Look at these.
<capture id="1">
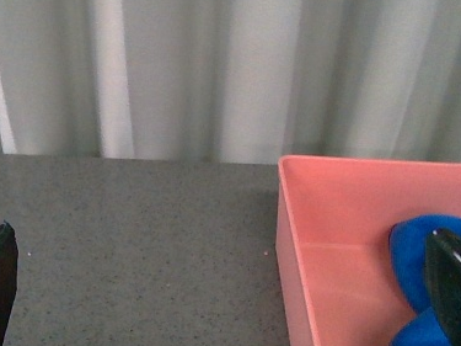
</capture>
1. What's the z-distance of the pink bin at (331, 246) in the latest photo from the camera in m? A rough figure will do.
0.53 m.
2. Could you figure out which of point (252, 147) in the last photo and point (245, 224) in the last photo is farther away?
Point (252, 147) in the last photo.
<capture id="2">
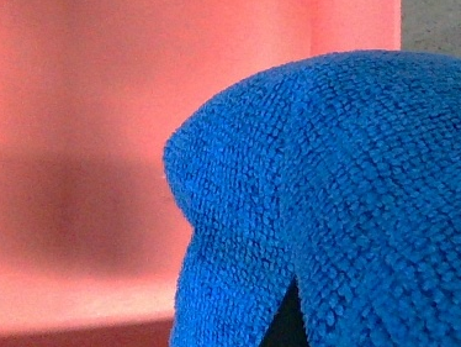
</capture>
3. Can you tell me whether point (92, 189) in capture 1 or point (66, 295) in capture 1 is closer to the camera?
Point (66, 295) in capture 1.
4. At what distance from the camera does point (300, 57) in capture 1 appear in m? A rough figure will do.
0.59 m.
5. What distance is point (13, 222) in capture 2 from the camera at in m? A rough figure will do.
0.30 m.
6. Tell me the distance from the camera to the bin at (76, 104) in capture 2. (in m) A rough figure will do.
0.31 m.
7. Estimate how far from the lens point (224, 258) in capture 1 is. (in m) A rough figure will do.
0.51 m.
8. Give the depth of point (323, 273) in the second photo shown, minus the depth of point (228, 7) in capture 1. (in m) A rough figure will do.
-0.49 m.
